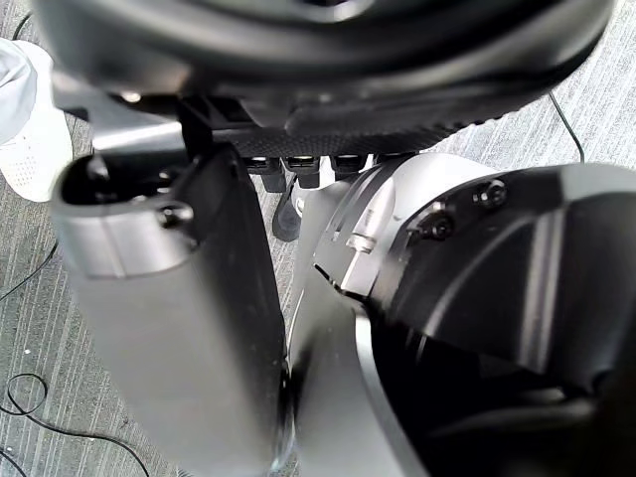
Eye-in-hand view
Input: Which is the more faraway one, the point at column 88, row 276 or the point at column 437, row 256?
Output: point at column 437, row 256
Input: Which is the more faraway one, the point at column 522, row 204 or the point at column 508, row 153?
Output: point at column 508, row 153
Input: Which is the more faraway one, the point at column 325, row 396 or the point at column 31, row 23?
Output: point at column 31, row 23
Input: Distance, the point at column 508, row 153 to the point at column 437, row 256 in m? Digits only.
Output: 0.661
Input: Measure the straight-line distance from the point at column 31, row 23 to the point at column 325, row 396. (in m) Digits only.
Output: 0.862
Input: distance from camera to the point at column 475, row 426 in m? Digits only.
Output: 0.061
